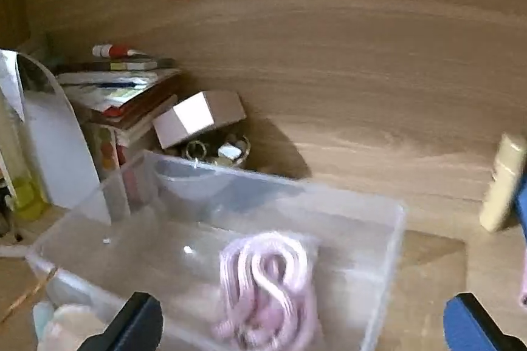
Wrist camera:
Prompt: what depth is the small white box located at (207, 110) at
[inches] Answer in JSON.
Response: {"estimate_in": 13.1}

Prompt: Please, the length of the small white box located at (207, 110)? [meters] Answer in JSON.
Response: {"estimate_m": 0.093}

